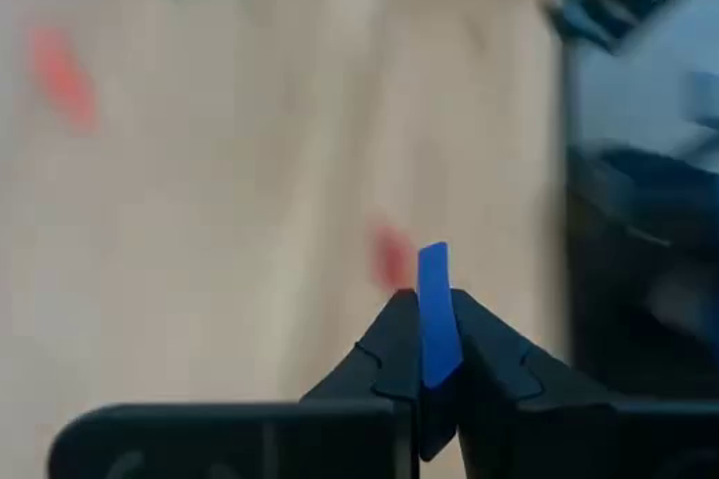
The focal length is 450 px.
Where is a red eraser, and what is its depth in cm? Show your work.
Location: (64, 80)
Endpoints: (44, 90), (81, 69)
Size in the image = √((81 - 44)² + (90 - 69)²) = 43 px
Physical size ≈ 2.9 cm
Distance from the camera = focal length · physical size / size in the image = 450 · 2.9 / 43 = 30.3 cm
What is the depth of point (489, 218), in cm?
35.7
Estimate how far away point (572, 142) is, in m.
0.403
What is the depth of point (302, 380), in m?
0.286
